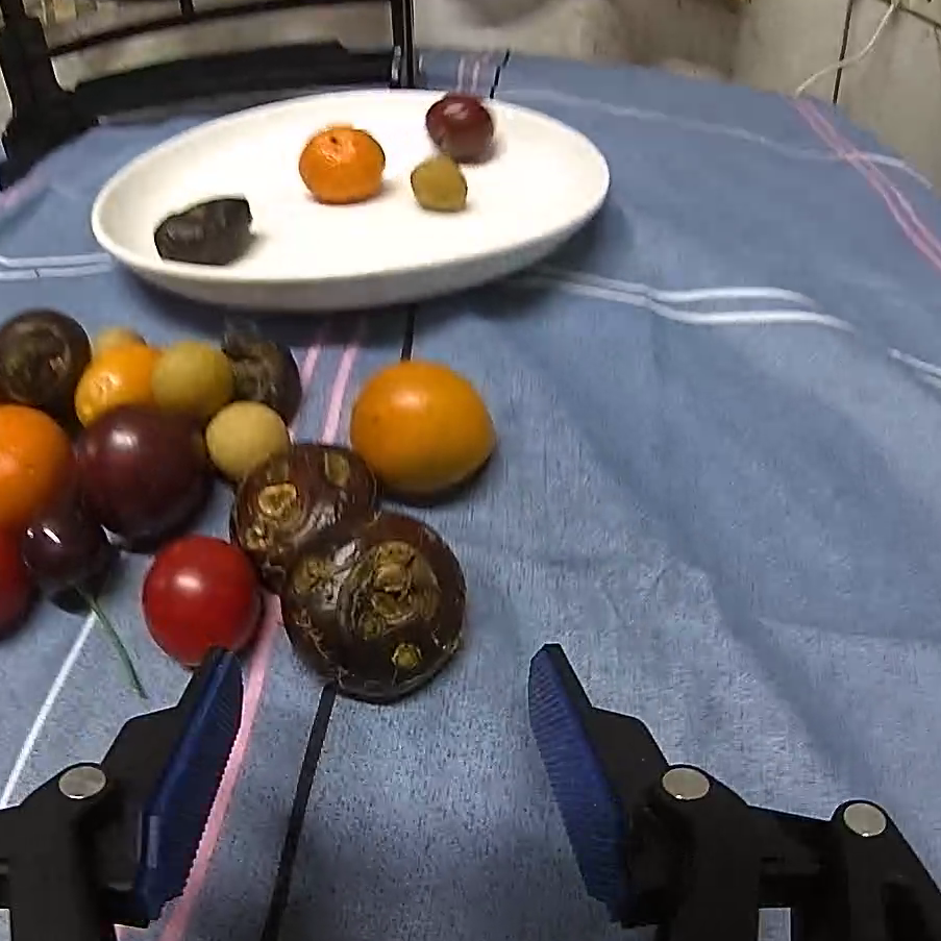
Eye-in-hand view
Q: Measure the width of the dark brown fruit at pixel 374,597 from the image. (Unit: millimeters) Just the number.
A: 40
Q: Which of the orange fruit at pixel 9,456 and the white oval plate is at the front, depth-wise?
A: orange fruit
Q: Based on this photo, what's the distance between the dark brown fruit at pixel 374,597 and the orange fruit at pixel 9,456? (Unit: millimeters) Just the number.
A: 117
